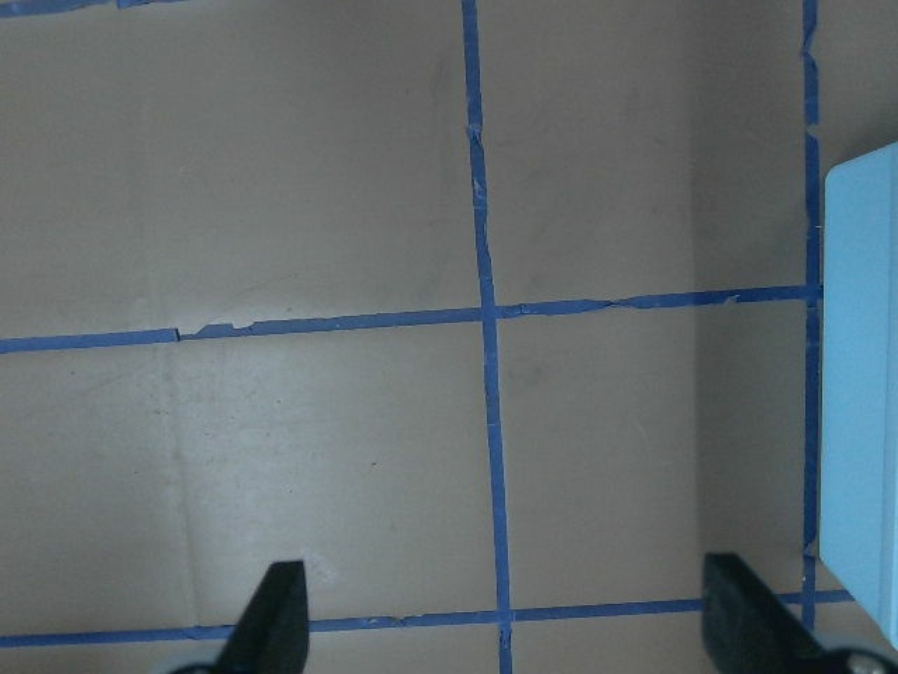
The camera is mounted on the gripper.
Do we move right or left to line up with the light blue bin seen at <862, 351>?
Hmm, right.

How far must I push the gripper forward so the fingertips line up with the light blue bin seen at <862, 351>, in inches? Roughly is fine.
Roughly 11 in ahead of the tips.

